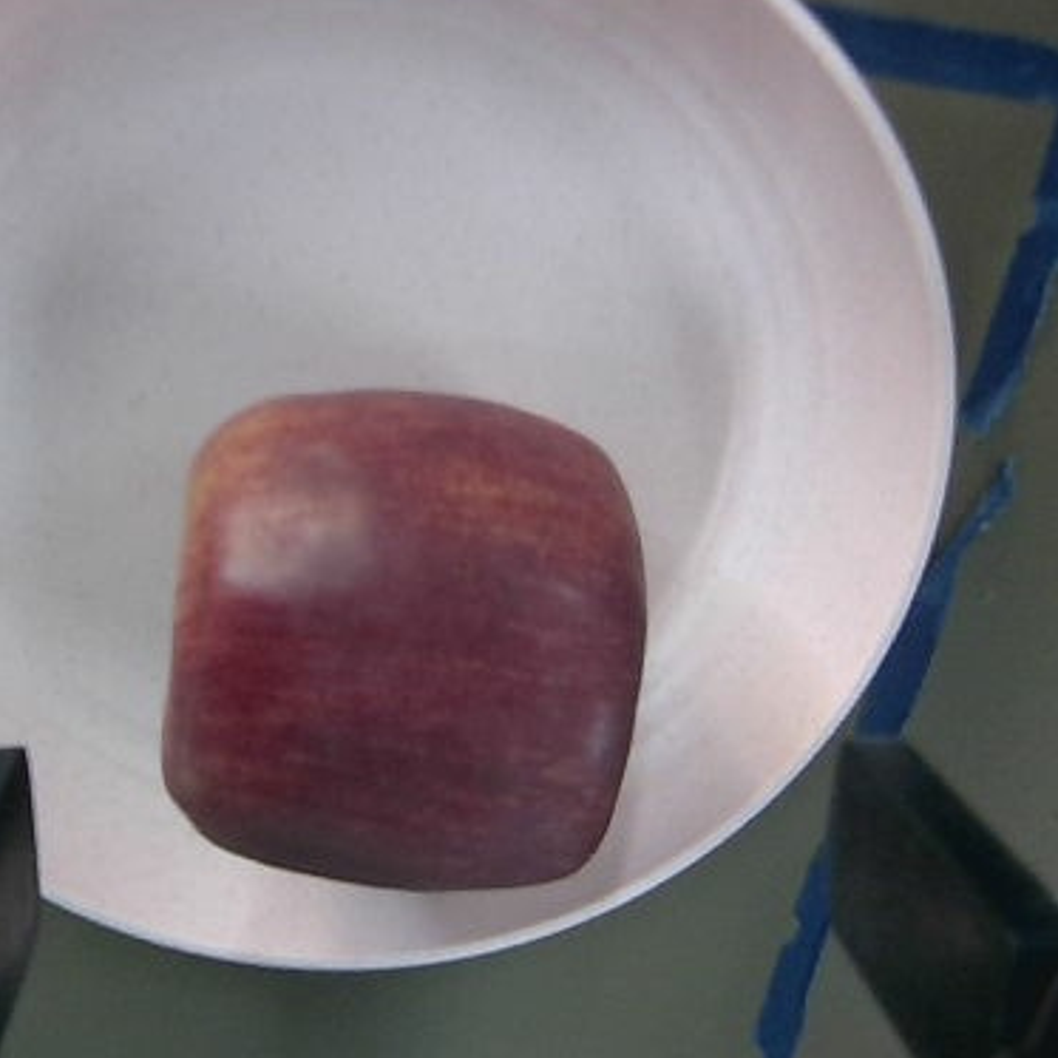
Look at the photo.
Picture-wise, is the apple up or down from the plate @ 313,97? Down.
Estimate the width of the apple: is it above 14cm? Nope.
